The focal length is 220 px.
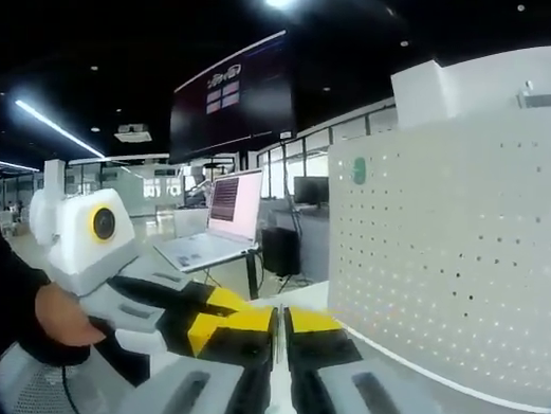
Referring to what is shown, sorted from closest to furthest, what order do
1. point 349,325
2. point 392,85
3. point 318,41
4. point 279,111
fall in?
point 349,325
point 279,111
point 318,41
point 392,85

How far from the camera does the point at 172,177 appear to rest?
512.3 cm

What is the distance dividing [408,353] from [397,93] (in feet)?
10.116

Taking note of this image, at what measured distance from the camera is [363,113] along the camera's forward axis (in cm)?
368.6

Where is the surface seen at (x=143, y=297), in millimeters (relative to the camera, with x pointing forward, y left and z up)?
(123, 89, -61)

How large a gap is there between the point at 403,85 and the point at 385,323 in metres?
3.022

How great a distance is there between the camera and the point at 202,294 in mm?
137

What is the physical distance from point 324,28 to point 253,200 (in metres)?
2.267

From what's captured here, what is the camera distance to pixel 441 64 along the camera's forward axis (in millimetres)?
1800

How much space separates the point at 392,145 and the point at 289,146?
540.7cm

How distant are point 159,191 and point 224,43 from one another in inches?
159.83

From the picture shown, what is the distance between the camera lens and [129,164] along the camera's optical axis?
4695mm

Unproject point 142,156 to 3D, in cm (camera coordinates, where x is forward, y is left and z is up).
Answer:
(476.8, 332.8, 124.4)

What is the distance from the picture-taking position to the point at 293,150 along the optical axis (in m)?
5.421

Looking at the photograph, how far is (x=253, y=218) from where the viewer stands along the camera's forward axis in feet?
2.268

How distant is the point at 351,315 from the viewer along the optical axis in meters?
0.384

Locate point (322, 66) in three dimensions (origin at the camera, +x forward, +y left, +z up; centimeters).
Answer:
(257.3, -63.6, 191.8)

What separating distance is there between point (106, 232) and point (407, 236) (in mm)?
342

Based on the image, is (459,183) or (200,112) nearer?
(459,183)

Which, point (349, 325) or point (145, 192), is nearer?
point (349, 325)

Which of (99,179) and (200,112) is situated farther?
(99,179)

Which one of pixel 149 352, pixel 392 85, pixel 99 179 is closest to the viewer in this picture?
pixel 149 352

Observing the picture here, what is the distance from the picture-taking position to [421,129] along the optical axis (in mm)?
238
